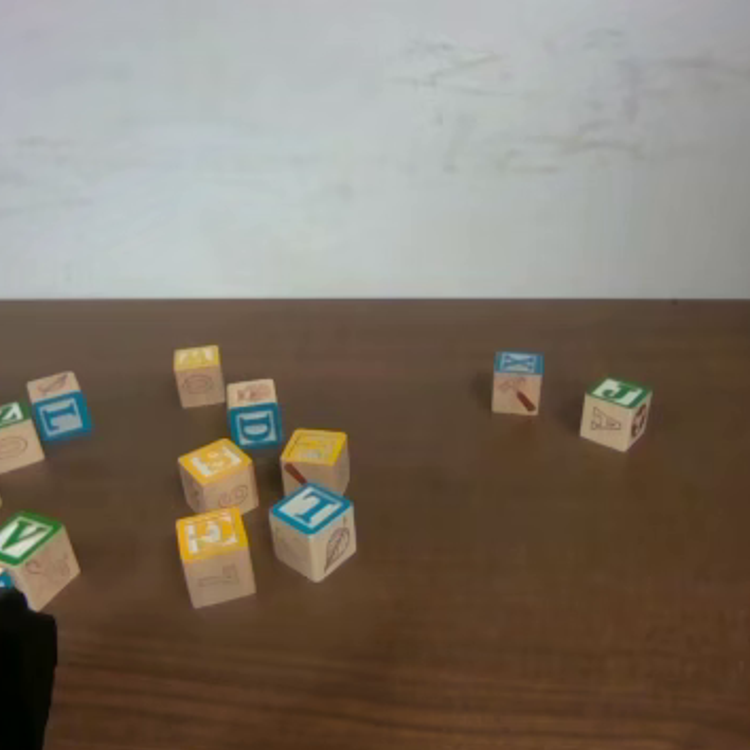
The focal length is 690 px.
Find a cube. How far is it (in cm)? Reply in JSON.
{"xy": [312, 515], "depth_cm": 32.5}
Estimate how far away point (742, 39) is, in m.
0.505
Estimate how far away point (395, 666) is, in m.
0.287
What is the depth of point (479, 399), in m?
0.472
